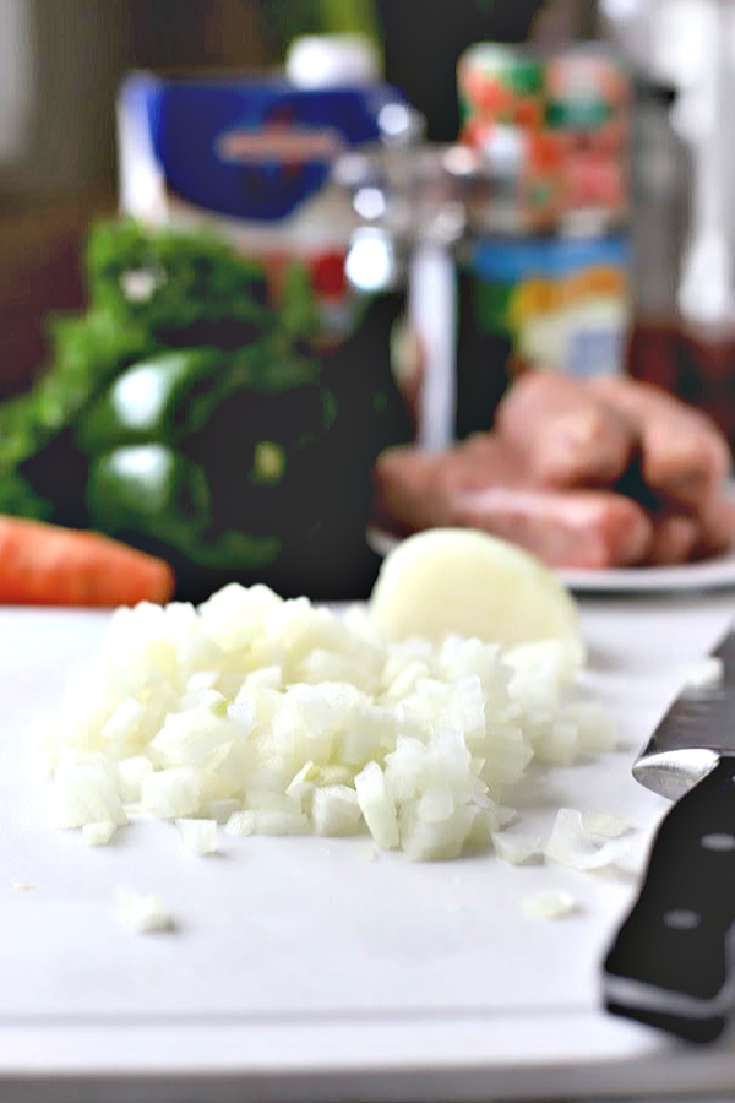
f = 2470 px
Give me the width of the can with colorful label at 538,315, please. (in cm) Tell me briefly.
Something like 7.4 cm.

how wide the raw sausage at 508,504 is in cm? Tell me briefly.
Close to 3.2 cm.

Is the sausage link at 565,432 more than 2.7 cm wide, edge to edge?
yes

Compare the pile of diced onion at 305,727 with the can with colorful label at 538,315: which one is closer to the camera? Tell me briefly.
The pile of diced onion is closest.

